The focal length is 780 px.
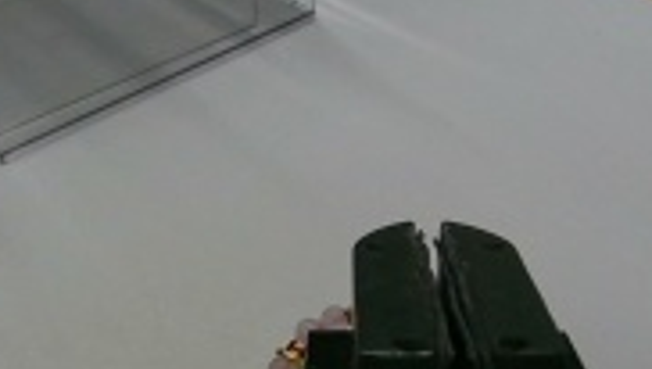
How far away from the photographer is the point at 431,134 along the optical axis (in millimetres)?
363

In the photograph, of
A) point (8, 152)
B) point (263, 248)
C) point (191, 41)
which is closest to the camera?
point (263, 248)

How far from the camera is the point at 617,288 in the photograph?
0.926ft

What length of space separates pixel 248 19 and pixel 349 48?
56 millimetres

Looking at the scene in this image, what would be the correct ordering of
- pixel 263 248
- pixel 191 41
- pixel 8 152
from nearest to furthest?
pixel 263 248 < pixel 8 152 < pixel 191 41

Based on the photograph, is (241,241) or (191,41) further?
(191,41)

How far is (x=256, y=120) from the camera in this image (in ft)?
1.241

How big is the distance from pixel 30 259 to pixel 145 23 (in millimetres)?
137

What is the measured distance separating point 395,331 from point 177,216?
0.838 ft

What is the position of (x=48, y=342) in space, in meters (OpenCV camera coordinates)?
(-0.098, 0.056, 0.276)

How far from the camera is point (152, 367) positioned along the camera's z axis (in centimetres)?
26.5

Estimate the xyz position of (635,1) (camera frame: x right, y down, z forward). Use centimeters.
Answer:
(18.2, -10.7, 45.6)

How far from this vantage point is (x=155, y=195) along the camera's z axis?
1.105 ft

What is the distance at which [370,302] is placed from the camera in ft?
0.281

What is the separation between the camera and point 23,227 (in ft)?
1.066

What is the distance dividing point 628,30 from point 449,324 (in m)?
0.389

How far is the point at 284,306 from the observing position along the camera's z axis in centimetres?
28.4

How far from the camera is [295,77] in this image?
1.338 ft

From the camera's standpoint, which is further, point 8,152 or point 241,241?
point 8,152

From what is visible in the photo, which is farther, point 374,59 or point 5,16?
point 374,59

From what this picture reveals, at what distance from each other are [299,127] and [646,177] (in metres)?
0.158

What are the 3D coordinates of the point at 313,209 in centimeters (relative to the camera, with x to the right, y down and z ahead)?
(-0.5, 1.1, 32.5)

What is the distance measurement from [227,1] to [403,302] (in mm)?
352
